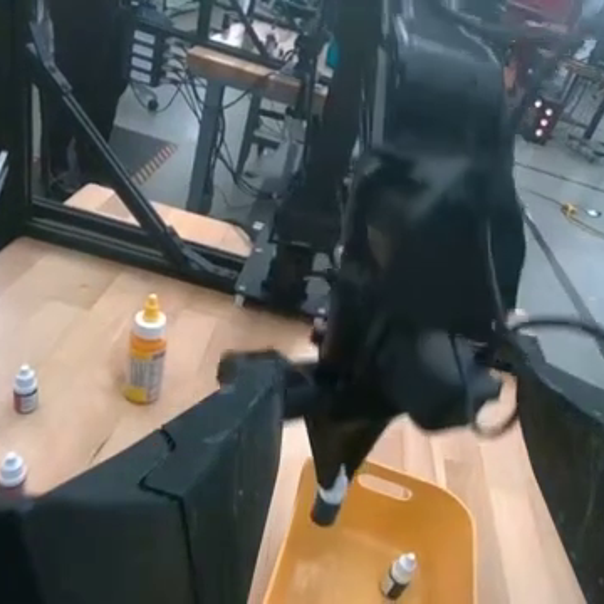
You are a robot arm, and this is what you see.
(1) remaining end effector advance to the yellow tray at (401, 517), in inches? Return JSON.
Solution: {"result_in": 11.0}
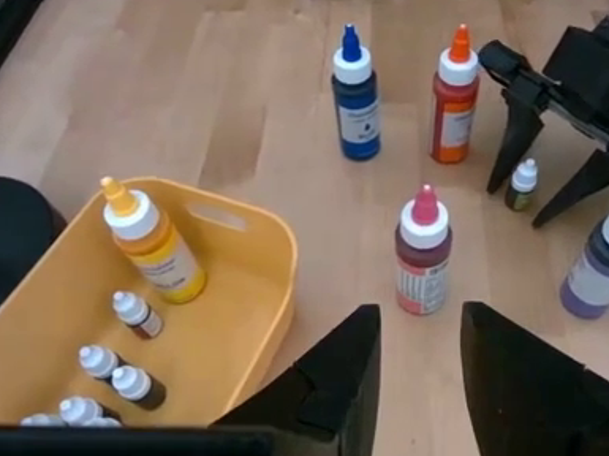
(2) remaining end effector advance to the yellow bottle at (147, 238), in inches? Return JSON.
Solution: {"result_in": 7.5}
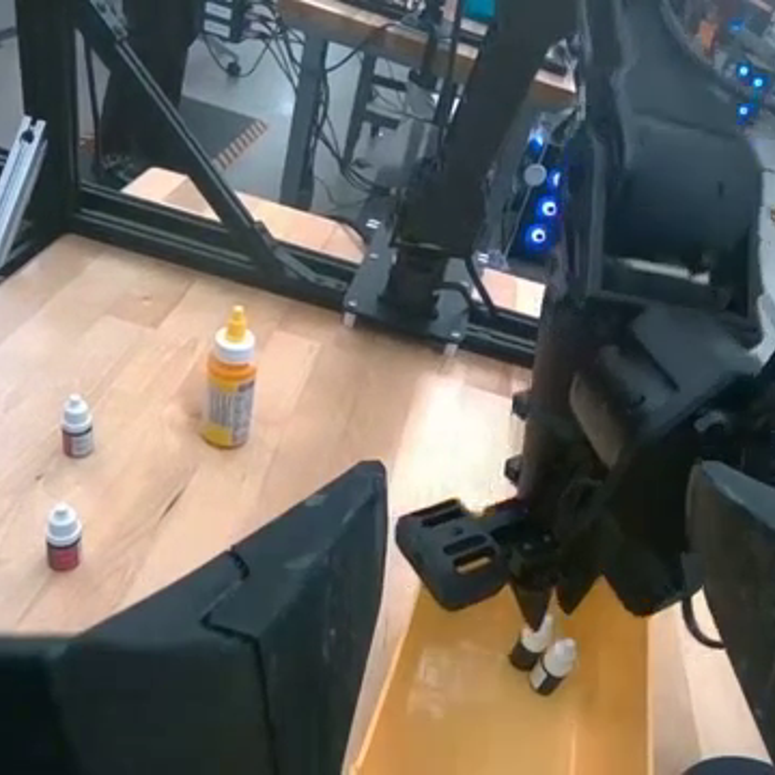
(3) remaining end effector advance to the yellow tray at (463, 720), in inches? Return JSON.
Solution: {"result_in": 8.9}
